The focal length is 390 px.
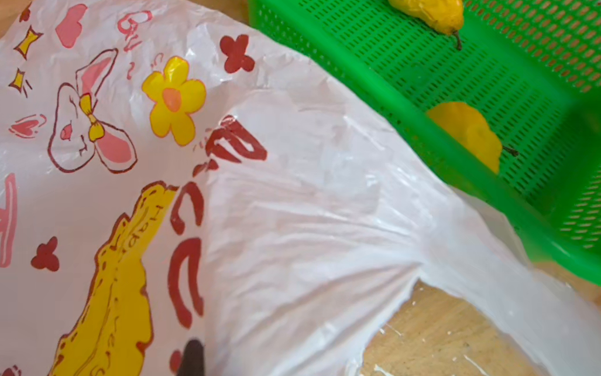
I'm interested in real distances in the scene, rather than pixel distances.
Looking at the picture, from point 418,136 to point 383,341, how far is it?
0.137 meters

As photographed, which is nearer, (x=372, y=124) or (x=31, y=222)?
(x=372, y=124)

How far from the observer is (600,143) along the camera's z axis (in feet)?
1.423

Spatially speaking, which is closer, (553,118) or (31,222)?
(31,222)

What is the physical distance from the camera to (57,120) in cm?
21.7

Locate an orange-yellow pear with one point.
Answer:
(467, 135)

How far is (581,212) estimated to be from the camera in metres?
0.377

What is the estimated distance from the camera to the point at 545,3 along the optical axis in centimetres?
41.2

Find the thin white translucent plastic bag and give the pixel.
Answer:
(300,208)

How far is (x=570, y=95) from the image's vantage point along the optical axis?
443mm

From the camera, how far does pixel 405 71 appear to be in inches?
16.25

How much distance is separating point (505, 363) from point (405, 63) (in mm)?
248

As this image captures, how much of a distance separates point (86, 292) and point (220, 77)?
0.124 meters

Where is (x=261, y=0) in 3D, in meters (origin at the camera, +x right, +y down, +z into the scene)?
(-0.031, -0.137, 0.294)

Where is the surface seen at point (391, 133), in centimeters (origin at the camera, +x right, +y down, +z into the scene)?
(3.2, -2.0, 15.7)

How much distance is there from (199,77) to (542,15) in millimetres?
374

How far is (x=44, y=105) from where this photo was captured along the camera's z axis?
22.0 cm

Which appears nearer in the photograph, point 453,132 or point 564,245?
point 564,245

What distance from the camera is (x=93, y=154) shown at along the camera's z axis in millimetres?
210
